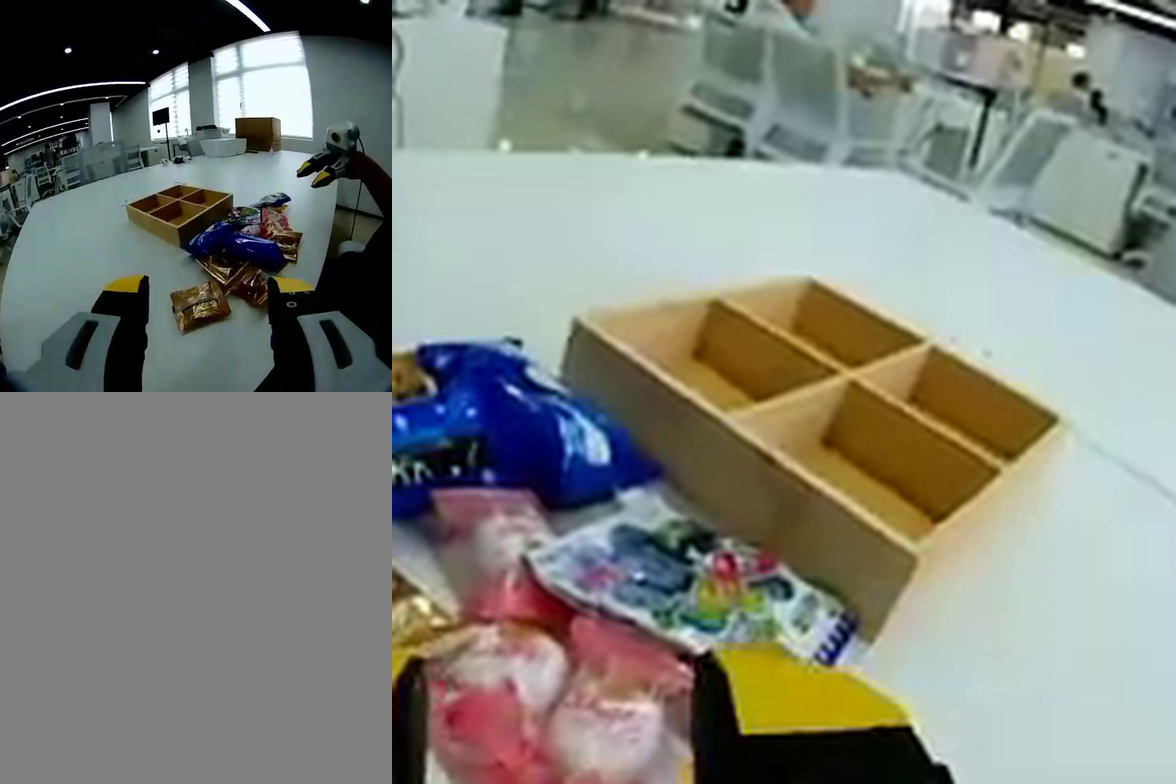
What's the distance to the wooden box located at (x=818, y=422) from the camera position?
About 0.410 meters from the camera.

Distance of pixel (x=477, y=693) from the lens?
Close to 0.206 meters.

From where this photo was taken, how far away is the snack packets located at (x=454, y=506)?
It's 0.268 meters away.

